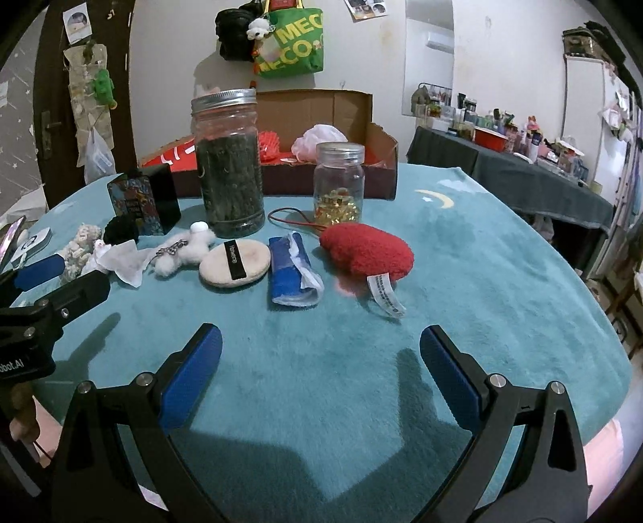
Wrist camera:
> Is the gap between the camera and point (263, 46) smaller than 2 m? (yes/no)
Yes.
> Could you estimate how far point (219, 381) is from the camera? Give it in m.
0.102 m.
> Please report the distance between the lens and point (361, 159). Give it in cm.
18.5 cm.
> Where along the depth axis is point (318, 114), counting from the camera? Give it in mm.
449 mm.
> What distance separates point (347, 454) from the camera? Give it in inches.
3.0 in.
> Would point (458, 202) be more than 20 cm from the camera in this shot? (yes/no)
Yes.
